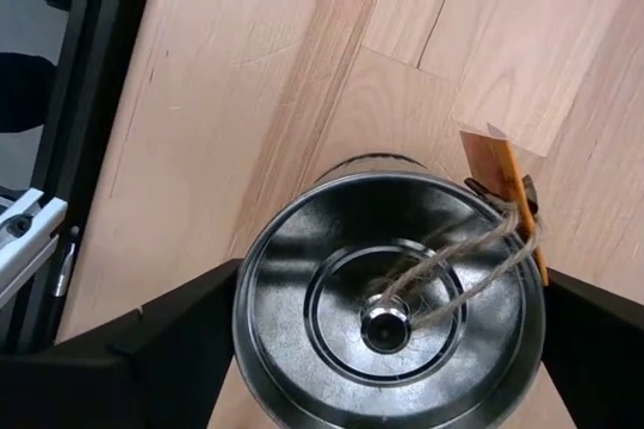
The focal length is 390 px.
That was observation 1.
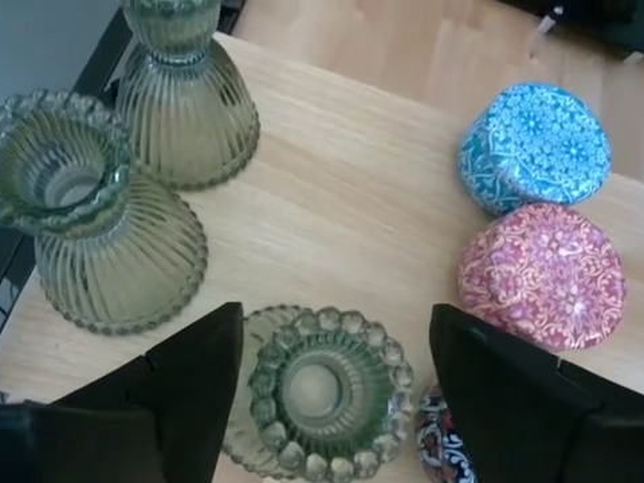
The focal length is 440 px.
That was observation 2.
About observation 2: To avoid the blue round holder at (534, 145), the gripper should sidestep left.
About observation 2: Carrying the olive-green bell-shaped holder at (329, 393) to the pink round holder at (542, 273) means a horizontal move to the right in the frame.
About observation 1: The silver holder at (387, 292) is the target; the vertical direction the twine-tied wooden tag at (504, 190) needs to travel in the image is down.
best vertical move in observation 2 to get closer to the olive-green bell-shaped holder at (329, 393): down
